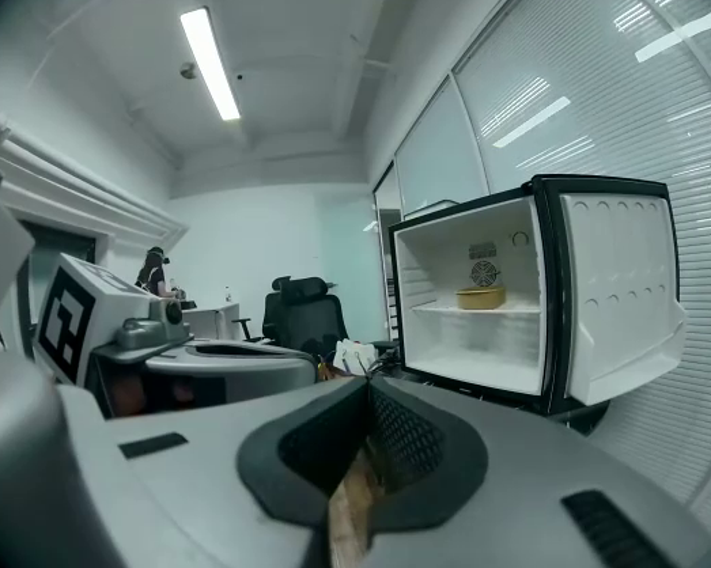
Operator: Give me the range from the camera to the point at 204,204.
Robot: roughly 2.42 m
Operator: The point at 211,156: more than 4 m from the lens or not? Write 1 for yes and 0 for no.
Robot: 0
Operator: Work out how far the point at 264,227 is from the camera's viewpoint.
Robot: roughly 2.60 m
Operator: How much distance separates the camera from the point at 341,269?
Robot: roughly 2.78 m
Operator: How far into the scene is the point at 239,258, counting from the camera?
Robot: roughly 2.53 m
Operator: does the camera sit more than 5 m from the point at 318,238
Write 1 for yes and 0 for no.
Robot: 0
